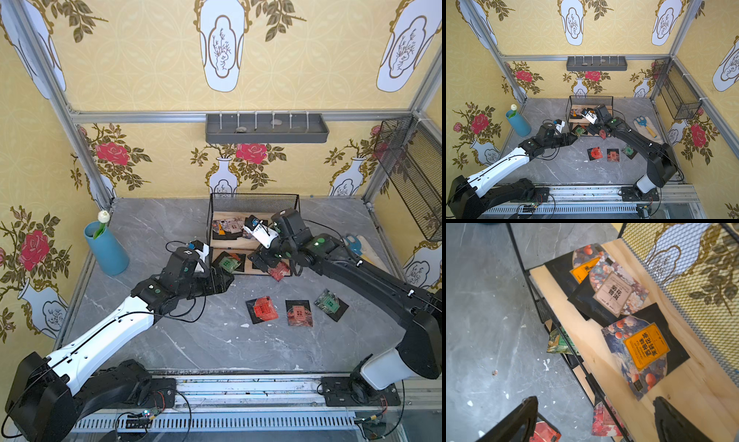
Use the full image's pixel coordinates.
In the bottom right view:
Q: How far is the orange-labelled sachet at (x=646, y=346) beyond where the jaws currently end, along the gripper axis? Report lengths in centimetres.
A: I'd say 6.3 centimetres.
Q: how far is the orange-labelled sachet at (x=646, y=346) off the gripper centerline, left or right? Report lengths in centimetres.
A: That's 6.1 centimetres to the right.
